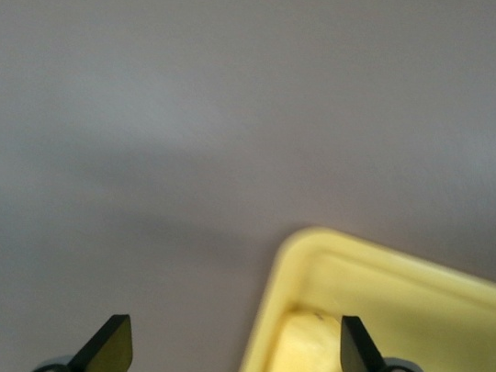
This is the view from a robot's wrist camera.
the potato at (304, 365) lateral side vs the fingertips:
right
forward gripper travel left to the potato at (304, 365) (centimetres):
12
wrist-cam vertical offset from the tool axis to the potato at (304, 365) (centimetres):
down 8
